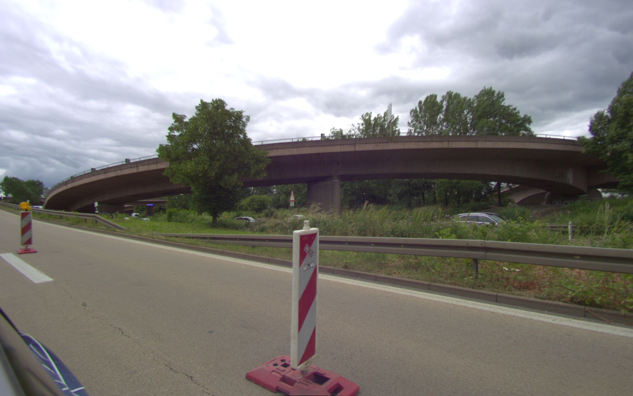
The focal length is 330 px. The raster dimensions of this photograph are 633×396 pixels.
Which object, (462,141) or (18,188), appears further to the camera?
(18,188)

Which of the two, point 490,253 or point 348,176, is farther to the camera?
point 348,176

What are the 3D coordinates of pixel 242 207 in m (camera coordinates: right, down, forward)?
(-4.19, 0.64, 20.06)

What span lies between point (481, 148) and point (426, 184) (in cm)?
1941

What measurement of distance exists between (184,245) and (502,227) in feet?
34.4

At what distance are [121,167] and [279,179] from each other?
1815cm

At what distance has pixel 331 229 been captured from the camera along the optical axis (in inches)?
539

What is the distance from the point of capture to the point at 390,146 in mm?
30751

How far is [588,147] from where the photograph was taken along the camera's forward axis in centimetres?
3730

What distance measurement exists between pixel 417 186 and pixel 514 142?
1865cm

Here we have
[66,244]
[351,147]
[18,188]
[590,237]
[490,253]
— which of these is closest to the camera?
[490,253]

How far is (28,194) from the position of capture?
78.8m

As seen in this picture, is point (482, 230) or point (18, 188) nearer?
point (482, 230)

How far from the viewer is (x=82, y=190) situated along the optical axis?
154 feet

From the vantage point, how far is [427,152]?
32.8 m

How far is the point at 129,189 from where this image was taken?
143 ft

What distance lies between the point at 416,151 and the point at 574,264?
29.0m

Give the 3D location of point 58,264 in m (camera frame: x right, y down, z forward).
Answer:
(-6.20, 1.60, 8.06)

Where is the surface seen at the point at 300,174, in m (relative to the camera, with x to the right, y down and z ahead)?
(-1.16, -2.28, 35.03)

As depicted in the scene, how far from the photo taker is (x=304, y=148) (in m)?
31.0

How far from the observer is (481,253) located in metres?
5.35

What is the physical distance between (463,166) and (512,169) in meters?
6.83

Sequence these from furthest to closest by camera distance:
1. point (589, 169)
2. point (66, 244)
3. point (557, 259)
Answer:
point (589, 169) > point (66, 244) > point (557, 259)
